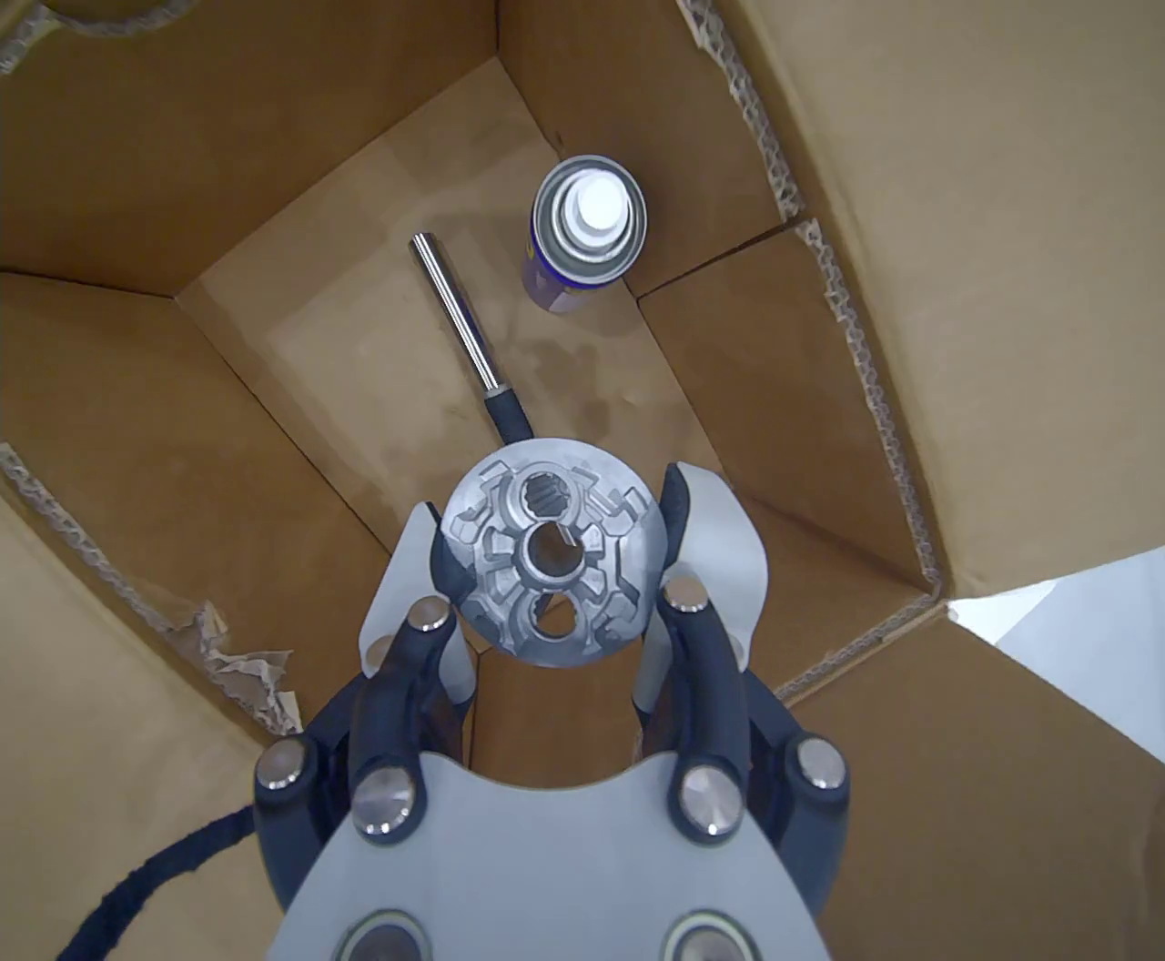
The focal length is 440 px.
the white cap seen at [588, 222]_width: 1 inch.
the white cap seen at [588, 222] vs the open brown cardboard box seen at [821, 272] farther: The white cap.
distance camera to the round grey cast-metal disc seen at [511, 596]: 4 inches.
